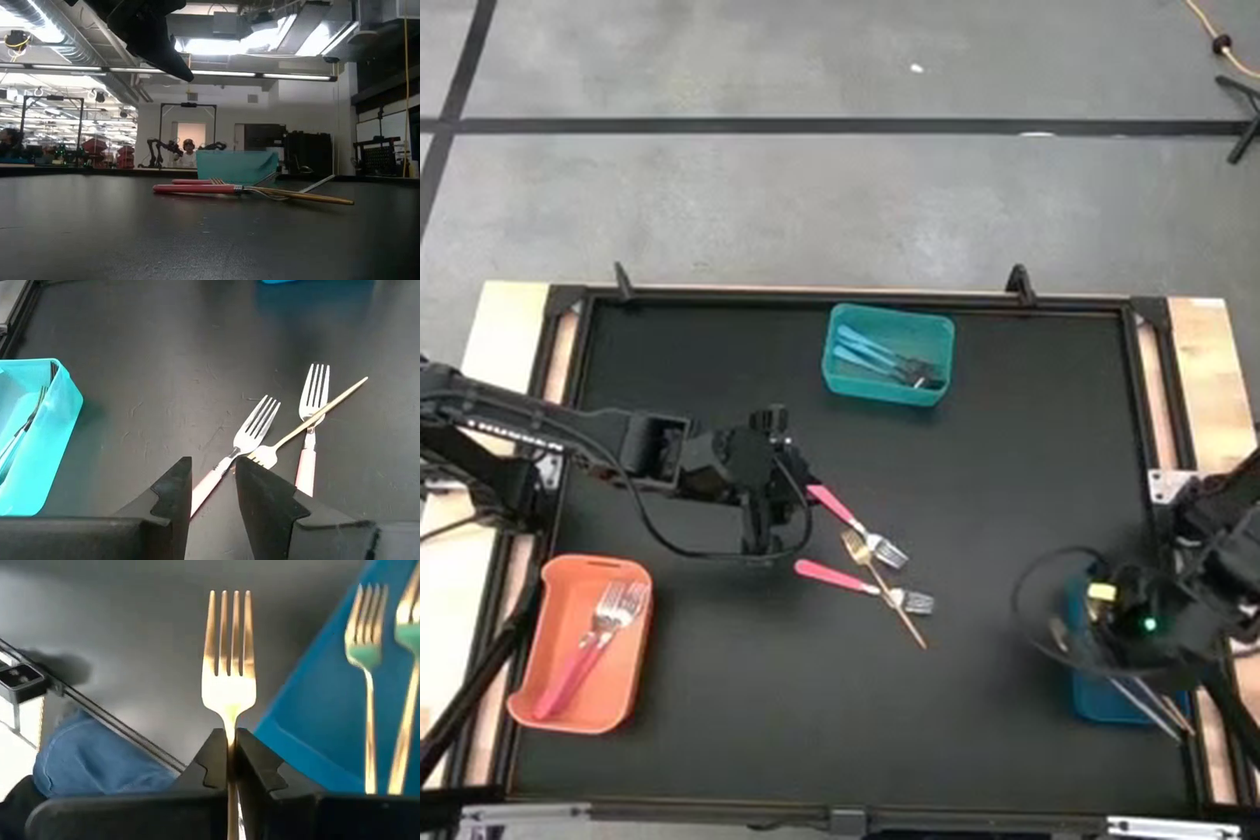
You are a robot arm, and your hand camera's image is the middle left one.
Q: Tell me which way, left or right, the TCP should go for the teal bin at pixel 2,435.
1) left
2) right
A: 1
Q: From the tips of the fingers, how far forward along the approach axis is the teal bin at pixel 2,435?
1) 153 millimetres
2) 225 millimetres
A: 2
